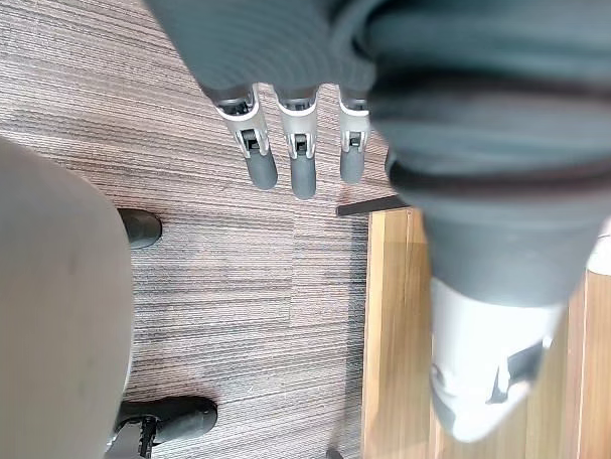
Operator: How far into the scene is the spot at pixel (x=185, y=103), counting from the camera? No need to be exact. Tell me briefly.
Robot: 522 millimeters, roughly.
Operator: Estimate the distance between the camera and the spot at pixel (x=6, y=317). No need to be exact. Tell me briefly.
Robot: 92 millimeters from the camera.
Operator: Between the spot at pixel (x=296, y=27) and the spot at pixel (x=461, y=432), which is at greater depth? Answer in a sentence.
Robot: The spot at pixel (x=461, y=432) lies farther out.
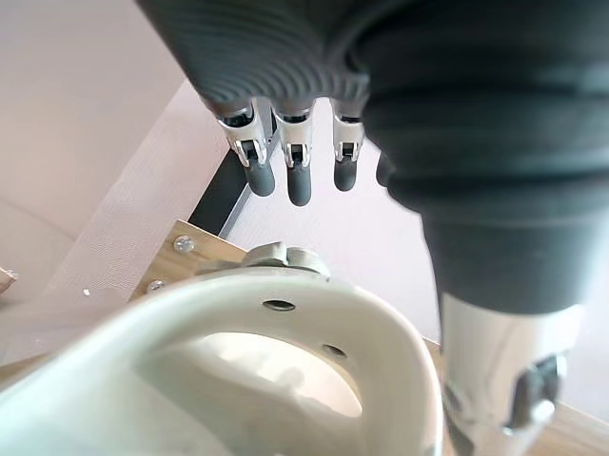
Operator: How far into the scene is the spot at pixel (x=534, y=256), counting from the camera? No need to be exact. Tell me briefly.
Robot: 48 millimeters, roughly.
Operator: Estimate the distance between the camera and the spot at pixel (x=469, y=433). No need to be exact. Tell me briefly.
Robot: 74 millimeters from the camera.
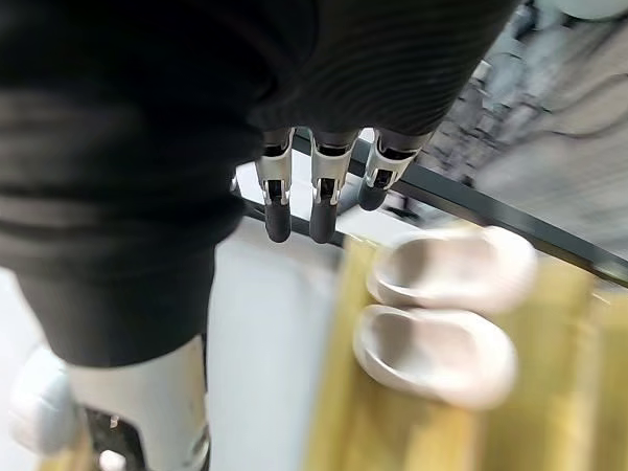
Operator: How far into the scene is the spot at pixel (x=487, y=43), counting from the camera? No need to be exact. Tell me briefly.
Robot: 59 millimeters, roughly.
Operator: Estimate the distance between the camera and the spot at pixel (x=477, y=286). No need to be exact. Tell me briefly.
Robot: 317 millimeters from the camera.
